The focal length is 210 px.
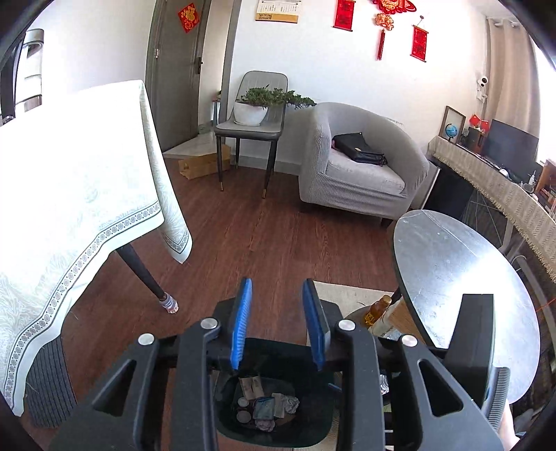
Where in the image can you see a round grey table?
(462, 288)

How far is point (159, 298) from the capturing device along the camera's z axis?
61.0cm

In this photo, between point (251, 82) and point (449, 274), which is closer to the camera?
point (449, 274)

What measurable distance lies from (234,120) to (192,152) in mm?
866

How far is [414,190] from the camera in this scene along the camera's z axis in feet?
3.407

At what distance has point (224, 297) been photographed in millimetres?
770

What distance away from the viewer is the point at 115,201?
283 mm

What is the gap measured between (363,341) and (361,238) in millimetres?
1204

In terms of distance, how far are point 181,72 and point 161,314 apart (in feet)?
7.807

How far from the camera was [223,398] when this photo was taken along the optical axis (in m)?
0.429

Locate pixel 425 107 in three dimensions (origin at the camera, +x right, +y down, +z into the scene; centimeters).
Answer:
(120.5, -99.2, 118.7)

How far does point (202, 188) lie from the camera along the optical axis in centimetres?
140.8

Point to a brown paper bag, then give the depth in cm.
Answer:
(405, 319), 33.8 cm

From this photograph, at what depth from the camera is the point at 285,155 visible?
1674 millimetres

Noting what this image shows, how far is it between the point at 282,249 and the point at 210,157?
3.623 feet

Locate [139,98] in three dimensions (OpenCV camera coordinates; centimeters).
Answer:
(-24.1, -23.3, 26.5)

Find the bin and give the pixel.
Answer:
[271, 427]

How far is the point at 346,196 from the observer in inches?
44.27

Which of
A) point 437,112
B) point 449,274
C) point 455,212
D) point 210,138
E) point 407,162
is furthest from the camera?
point 210,138

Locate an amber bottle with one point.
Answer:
[377,309]

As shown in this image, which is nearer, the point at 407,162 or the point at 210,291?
the point at 210,291
